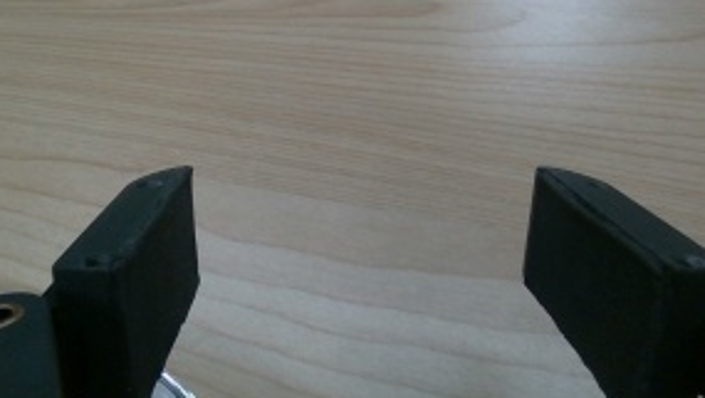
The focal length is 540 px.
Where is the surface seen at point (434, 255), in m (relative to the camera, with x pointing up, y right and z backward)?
(-0.016, 0.023, -0.158)

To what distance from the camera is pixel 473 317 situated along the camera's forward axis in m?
0.15

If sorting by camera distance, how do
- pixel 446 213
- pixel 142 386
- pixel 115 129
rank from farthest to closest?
pixel 115 129, pixel 446 213, pixel 142 386

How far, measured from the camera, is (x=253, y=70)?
20.0 centimetres

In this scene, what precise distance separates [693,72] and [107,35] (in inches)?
8.73

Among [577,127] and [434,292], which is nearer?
[434,292]

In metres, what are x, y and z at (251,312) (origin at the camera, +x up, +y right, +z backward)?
(-0.032, -0.029, -0.153)

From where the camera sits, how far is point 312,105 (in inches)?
7.47

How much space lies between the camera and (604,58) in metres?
0.19

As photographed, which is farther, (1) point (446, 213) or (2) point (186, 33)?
(2) point (186, 33)

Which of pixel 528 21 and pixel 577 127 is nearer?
pixel 577 127

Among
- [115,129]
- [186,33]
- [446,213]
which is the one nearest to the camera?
[446,213]

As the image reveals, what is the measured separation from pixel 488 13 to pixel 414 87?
4.7 cm

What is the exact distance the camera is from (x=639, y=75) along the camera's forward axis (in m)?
0.19

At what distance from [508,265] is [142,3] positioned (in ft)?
0.61

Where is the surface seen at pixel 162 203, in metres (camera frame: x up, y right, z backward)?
(-0.001, -0.030, -0.082)

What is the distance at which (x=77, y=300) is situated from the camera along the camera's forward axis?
0.07 metres

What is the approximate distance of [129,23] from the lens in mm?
221

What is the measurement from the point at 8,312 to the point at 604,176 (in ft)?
0.52

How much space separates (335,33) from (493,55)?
60 mm

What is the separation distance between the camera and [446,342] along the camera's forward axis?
0.14 meters

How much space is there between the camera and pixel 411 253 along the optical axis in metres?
0.16

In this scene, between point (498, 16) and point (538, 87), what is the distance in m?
0.04
